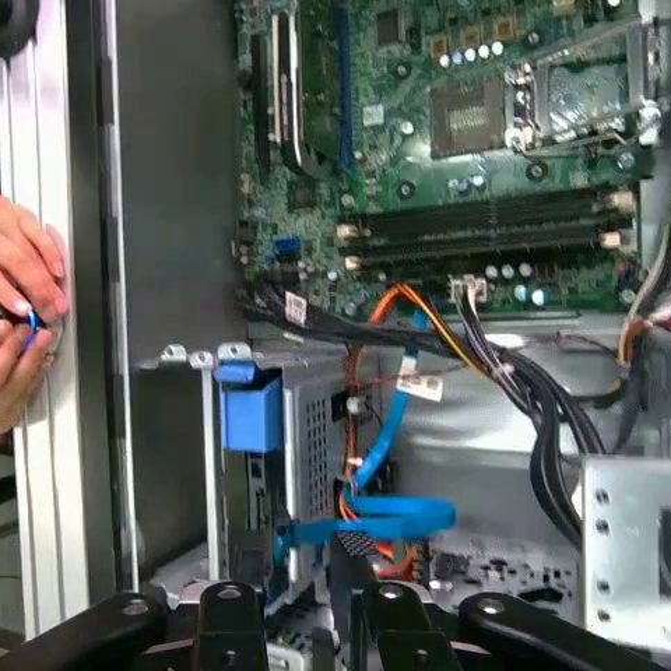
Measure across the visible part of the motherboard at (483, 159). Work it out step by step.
Real size ≈ 25.2 cm
Edges: (242, 159), (652, 159)
Size in pixels = 652 - 242 = 410 px
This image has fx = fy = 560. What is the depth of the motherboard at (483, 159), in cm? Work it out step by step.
Distance = focal length * real size / size in pixels = 560 * 25.2 / 410 = 34.4 cm
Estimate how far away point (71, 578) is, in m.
0.539
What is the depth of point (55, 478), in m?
0.546
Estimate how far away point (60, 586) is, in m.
0.547
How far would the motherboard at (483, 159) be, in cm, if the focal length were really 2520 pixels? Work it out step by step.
Distance = focal length * real size / size in pixels = 2520 * 25.2 / 410 = 154.9 cm
